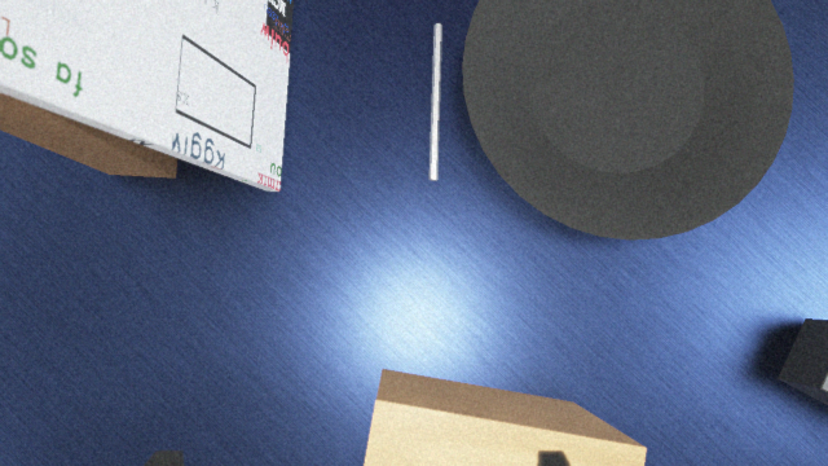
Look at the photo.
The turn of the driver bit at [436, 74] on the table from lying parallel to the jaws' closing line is 88 deg.
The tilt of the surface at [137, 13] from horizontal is 75 deg.
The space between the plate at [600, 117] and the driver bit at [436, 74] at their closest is 2 centimetres.
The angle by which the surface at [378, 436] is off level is 0 deg.
